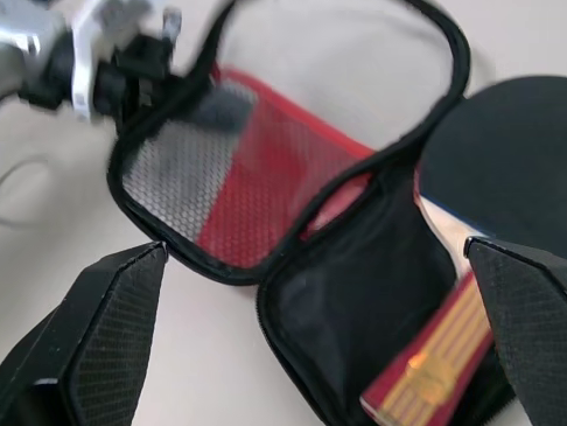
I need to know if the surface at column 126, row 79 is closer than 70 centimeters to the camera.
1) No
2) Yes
2) Yes
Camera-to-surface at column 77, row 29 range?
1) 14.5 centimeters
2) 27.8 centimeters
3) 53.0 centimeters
2) 27.8 centimeters
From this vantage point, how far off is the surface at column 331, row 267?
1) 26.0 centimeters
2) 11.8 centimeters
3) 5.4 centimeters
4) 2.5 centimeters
1) 26.0 centimeters
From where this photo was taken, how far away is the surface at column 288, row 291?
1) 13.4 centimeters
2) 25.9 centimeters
2) 25.9 centimeters
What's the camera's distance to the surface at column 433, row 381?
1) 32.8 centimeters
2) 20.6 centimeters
2) 20.6 centimeters
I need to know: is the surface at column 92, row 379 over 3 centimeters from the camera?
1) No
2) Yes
2) Yes
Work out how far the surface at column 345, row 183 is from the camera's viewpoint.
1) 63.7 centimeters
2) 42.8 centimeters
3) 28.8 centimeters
3) 28.8 centimeters
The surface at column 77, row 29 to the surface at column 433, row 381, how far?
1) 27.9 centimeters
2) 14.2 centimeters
1) 27.9 centimeters
